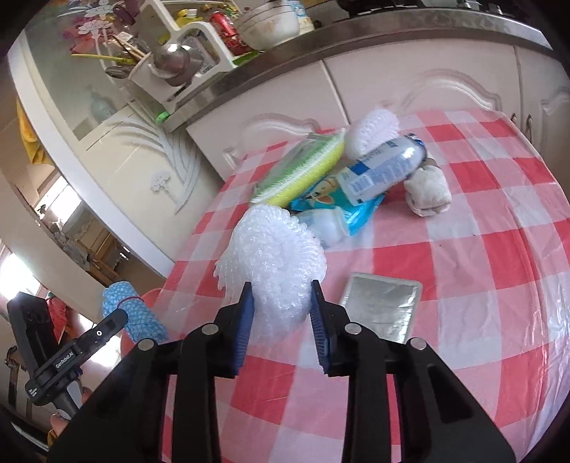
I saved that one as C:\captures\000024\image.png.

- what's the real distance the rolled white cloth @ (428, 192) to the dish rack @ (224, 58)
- 43.5 centimetres.
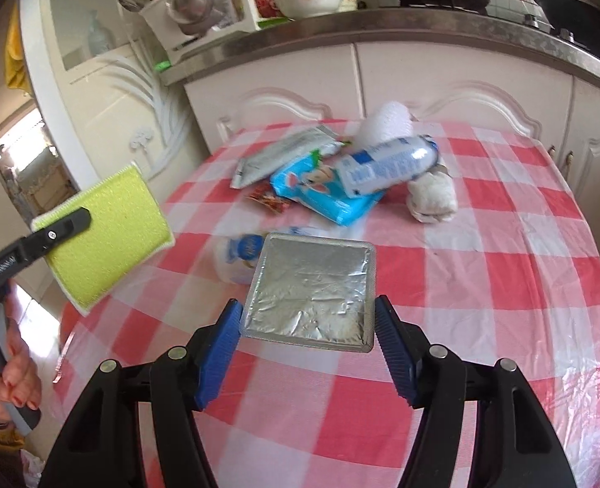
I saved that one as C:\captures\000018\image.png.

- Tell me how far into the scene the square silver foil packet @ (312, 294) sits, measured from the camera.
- 12.3 centimetres.
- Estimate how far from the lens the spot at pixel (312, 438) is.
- 12.3 centimetres.
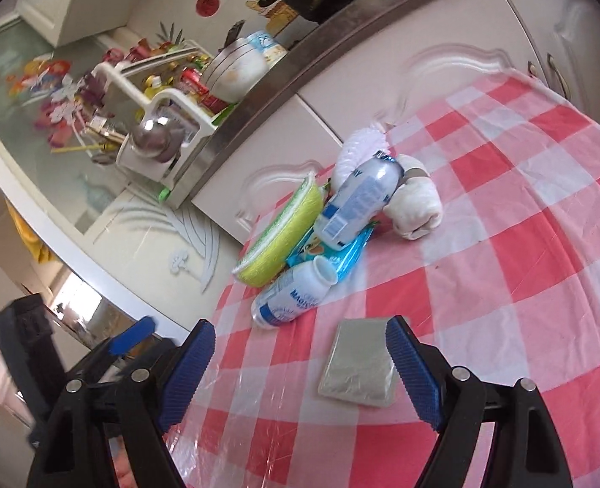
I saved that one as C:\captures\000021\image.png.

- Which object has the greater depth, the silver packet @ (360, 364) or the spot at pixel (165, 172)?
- The spot at pixel (165, 172).
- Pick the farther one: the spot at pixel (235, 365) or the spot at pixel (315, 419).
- The spot at pixel (235, 365).
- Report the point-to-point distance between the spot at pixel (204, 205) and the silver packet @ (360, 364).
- 57.9 centimetres.
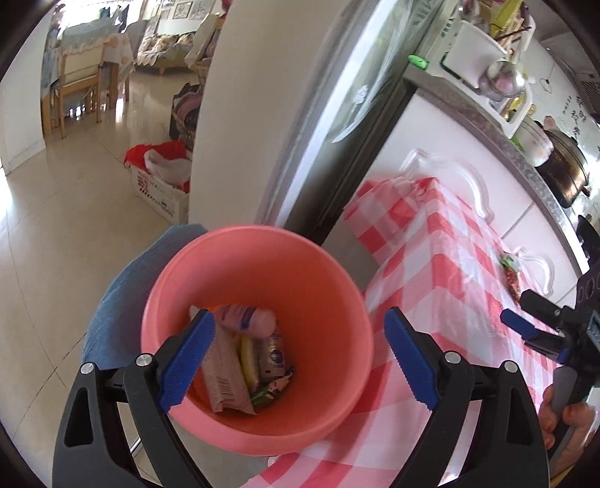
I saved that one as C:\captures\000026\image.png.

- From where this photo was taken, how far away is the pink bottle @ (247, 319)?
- 29.8 centimetres.
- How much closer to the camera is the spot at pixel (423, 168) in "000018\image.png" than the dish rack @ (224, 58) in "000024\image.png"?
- 12.3 centimetres.
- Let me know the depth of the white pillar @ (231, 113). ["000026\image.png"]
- 29.4 centimetres.
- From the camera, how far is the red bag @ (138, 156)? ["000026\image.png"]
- 71.2 centimetres.
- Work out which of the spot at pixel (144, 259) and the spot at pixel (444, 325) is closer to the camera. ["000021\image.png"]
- The spot at pixel (444, 325).
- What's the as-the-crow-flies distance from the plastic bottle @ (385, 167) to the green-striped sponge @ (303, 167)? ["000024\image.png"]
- 7.6 centimetres.
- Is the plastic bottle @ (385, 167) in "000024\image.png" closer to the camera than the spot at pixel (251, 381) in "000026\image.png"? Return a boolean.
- True
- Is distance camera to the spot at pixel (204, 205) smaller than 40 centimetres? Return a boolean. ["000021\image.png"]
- False
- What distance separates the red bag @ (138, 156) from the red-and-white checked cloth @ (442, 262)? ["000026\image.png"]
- 103.4 centimetres.
